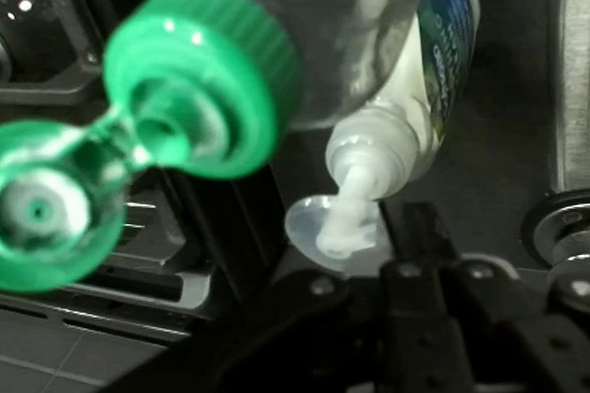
[INFO] the green cap located at (201, 58) depth (from camera): 8.5 centimeters
[INFO] distance from the soap bottle located at (383, 147) to the green cap located at (201, 58): 13.0 centimeters
[INFO] the soap bottle located at (383, 147) depth estimate: 20.8 centimeters
[INFO] the green cap located at (201, 58) est. width: 2.8 centimeters
